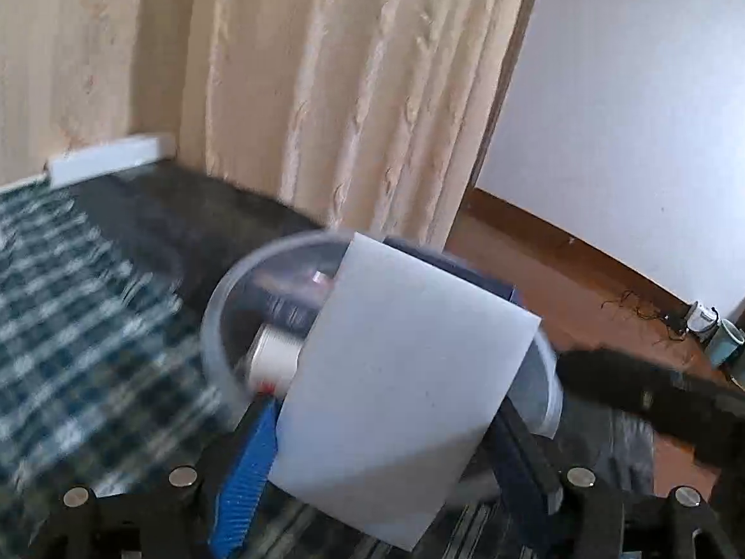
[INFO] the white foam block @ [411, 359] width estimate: 5.6 cm.
